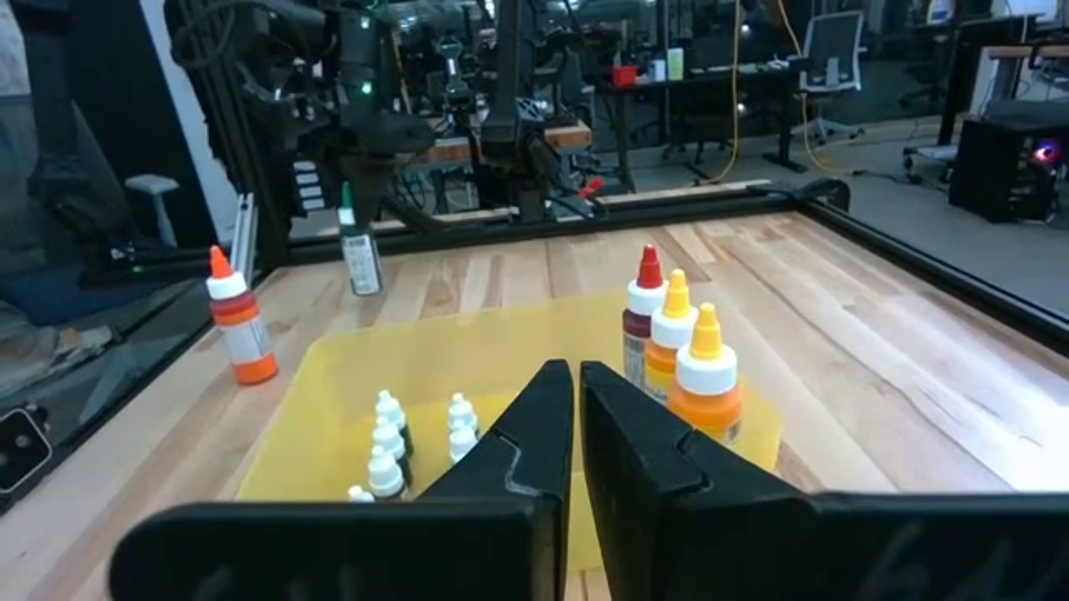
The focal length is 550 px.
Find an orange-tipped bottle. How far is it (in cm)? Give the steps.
Location: (704, 398)
Opposite edges: (677, 364), (737, 378)
Apparent size = √((737 - 677)² + (378 - 364)²) = 62 px
Physical size ≈ 2.7 cm
Distance = focal length · physical size / apparent size = 550 · 2.7 / 62 = 24.0 cm
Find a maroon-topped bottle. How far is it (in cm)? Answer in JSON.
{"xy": [647, 286], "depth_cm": 31.2}
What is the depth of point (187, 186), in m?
3.001
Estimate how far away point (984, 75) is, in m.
3.587
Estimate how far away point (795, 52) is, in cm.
417.7
